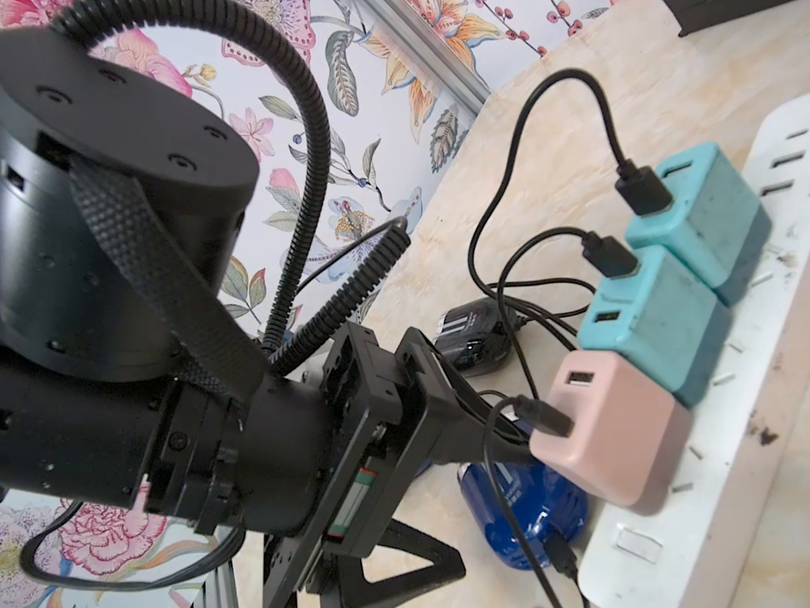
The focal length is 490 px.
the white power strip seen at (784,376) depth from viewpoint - 175 millimeters.
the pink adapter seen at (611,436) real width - 52 millimeters.
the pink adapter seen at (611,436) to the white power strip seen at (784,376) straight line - 71 millimeters.
